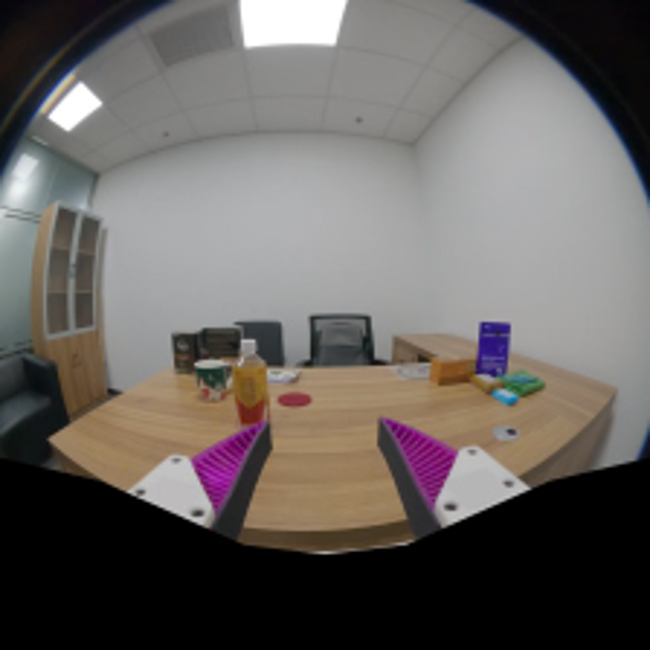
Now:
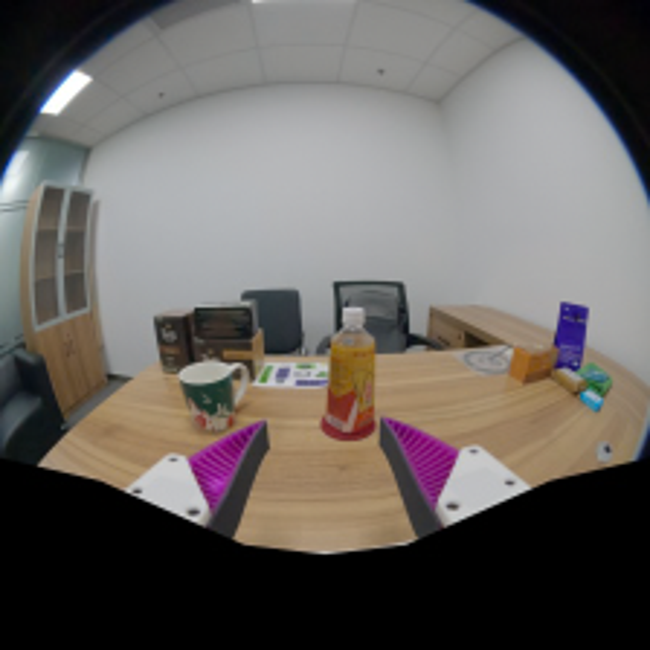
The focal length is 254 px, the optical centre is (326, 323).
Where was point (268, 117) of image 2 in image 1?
[259, 166]
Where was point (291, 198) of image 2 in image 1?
[276, 242]
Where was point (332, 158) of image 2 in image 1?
[312, 206]
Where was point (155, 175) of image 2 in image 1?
[159, 212]
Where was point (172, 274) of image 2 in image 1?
[173, 303]
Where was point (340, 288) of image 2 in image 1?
[315, 321]
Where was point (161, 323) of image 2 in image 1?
[177, 338]
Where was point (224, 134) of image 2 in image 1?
[221, 180]
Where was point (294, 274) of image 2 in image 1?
[278, 308]
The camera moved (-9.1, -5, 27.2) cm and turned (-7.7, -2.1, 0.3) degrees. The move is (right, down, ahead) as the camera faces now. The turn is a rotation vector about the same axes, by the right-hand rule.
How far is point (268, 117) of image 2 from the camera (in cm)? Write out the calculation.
Match in image 1: (259, 166)
Lens distortion: too large to triangulate
Depth by eye ≈ 134.8 cm
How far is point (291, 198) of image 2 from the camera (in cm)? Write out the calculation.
Match in image 1: (276, 242)
Lens distortion: too large to triangulate
Depth by eye ≈ 151.3 cm
